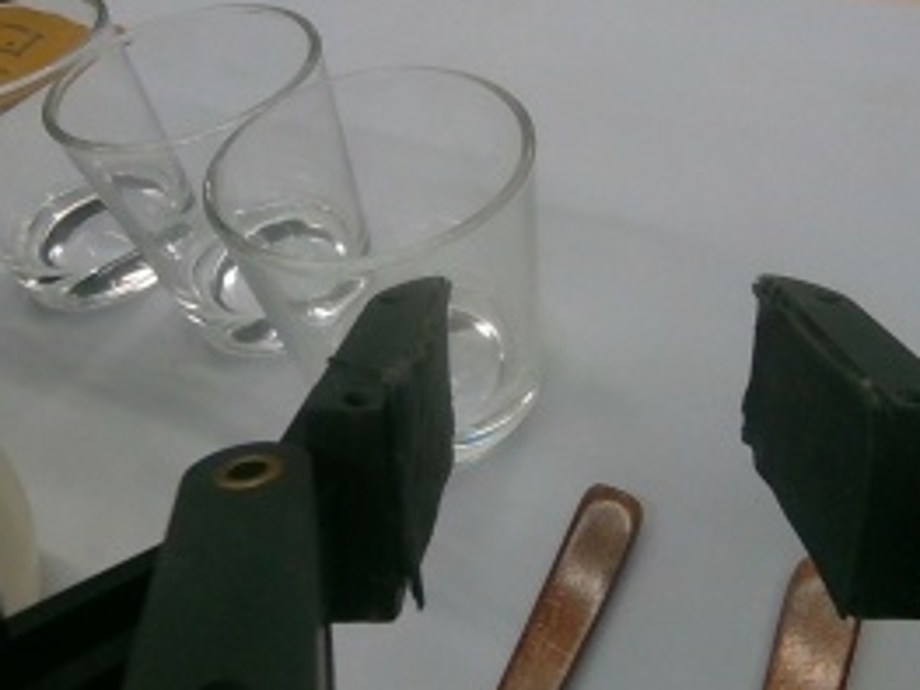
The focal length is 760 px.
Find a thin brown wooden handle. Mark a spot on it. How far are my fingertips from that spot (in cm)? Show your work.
Where the fingertips would meet: at (595, 330), depth ≈ 11.2 cm
Thin brown wooden handle: at (610, 513), depth ≈ 18.9 cm
Forward = object depth - fingertip depth = 18.9 - 11.2 = 7.7 cm
Right of the fingertips ≈ 1.0 cm
Down from the fingertips ≈ 5.0 cm
Total distance = sqrt(forward^2 + right^2 + down^2) = sqrt(7.7^2 + 1.0^2 + 5.0^2) = 9.2 cm
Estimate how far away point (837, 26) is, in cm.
35.3
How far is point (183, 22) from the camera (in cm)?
22.8
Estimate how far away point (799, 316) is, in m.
0.088
